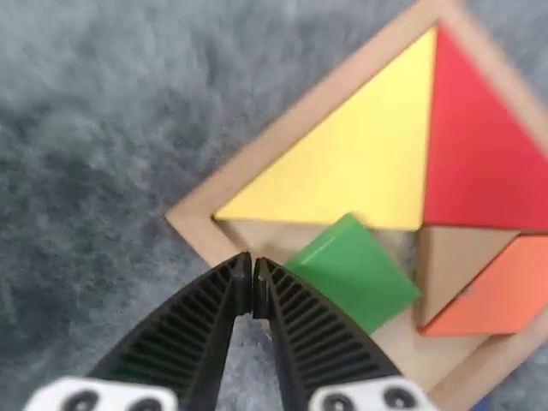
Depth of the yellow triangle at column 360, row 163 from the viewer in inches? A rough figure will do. 5
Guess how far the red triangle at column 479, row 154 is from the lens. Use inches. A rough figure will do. 5
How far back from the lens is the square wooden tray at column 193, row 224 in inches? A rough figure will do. 5
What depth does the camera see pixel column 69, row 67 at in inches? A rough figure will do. 5
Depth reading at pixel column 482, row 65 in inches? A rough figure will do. 5
